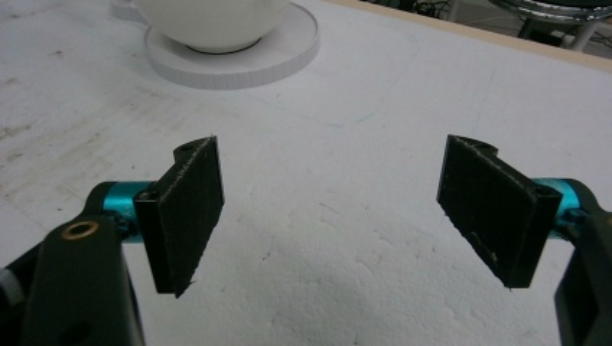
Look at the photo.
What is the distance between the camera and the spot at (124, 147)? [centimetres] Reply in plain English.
Depth: 21.5 cm.
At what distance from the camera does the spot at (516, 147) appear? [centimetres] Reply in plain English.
About 21.5 cm from the camera.
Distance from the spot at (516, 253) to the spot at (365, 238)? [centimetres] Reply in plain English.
Straight line: 9.5 cm.
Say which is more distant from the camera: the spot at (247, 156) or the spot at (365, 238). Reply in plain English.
I think the spot at (247, 156).
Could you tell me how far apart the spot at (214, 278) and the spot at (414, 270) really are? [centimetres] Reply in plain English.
The distance is about 10.0 cm.
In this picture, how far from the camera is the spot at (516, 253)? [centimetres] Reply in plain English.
7.7 cm from the camera.
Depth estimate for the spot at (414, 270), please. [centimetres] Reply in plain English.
15.7 cm.
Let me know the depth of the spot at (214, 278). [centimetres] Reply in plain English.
The camera is 15.4 cm from the spot at (214, 278).
